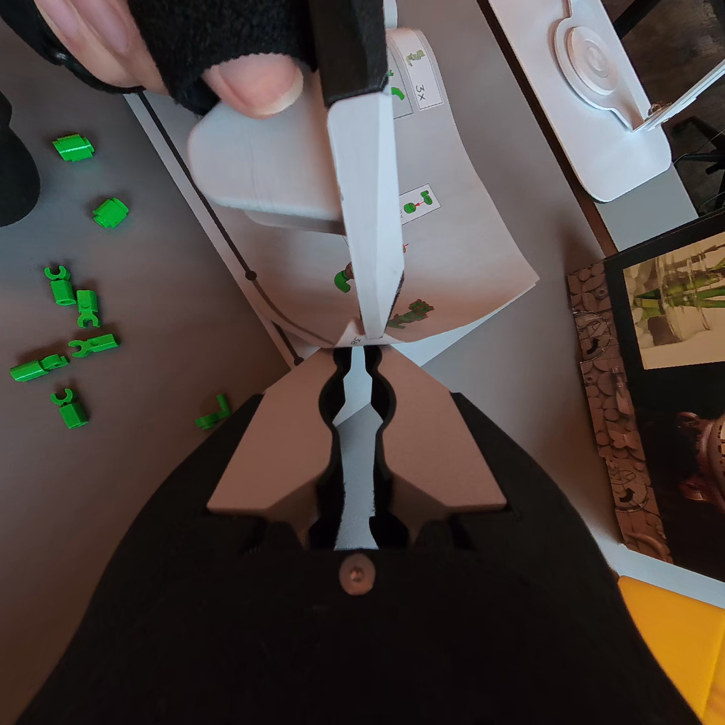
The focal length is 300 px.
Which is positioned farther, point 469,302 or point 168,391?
point 469,302

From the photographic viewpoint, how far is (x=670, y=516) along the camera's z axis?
0.177m

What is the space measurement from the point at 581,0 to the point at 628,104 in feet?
0.339

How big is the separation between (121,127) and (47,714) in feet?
0.610

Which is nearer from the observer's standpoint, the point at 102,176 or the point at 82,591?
the point at 82,591

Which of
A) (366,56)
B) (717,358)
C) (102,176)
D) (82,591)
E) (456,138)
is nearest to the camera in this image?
(366,56)

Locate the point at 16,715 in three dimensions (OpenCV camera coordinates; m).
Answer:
(-0.108, 0.111, 0.095)

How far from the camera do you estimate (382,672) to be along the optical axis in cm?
4.1

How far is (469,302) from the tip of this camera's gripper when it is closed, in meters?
0.080

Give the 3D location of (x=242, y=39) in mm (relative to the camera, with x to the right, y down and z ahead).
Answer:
(-25, -68, 64)

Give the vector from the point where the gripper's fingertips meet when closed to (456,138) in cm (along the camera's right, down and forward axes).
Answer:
(6.5, -13.8, 5.1)

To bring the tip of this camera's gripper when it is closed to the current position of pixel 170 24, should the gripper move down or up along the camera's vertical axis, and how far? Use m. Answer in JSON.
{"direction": "up", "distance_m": 0.054}

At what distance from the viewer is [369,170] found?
0.248ft

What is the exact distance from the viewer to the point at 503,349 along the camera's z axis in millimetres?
193

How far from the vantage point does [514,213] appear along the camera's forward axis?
21.5 cm

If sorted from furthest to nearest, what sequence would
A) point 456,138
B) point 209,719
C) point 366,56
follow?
point 456,138
point 366,56
point 209,719

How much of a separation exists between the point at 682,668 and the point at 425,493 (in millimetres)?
202

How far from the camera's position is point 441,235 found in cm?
18.9

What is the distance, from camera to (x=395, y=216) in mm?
86

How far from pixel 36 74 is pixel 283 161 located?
0.435 ft

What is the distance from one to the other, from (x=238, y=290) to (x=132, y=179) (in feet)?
0.206

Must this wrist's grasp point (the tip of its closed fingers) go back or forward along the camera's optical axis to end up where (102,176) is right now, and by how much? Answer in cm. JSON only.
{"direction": "back", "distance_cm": 2.6}

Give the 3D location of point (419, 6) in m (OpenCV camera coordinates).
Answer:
(0.039, -0.247, 0.211)

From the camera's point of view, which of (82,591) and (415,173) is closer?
(82,591)

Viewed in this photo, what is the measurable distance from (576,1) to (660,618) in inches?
18.77

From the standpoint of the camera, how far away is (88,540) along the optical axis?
108 mm

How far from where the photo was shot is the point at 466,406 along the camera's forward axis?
0.091 metres
